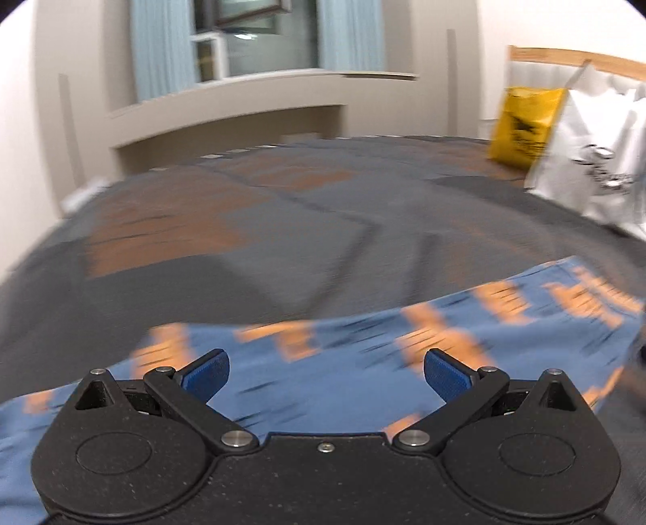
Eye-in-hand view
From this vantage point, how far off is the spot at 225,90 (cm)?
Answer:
about 132.2 centimeters
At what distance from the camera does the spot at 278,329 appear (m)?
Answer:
about 0.232 meters
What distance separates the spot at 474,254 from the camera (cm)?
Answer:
about 34.2 centimeters
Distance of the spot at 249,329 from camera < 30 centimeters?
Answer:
yes
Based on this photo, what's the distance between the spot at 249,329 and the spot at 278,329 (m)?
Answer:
about 0.024 meters
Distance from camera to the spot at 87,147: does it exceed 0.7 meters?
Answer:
yes
